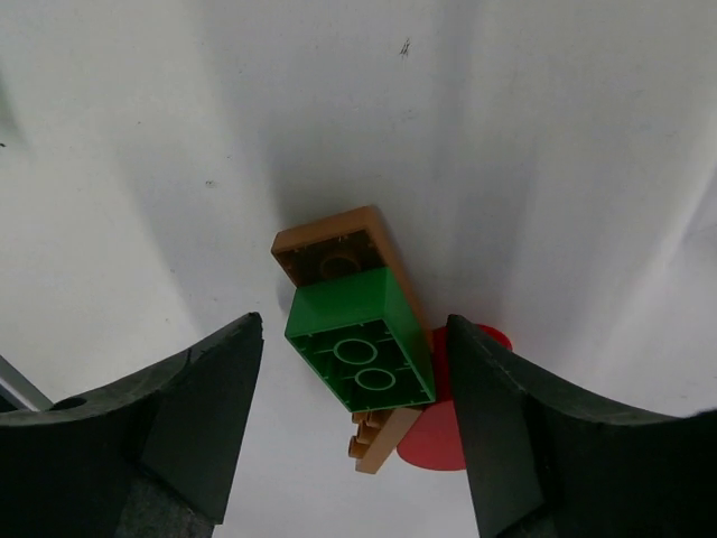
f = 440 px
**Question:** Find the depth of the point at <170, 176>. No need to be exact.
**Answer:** 13 centimeters

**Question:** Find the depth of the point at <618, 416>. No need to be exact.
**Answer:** 6 centimeters

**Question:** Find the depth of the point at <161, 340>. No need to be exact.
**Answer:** 19 centimeters

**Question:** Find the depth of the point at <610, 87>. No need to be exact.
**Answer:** 10 centimeters

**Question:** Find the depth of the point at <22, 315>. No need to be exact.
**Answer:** 19 centimeters

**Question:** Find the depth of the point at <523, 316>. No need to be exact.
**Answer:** 16 centimeters

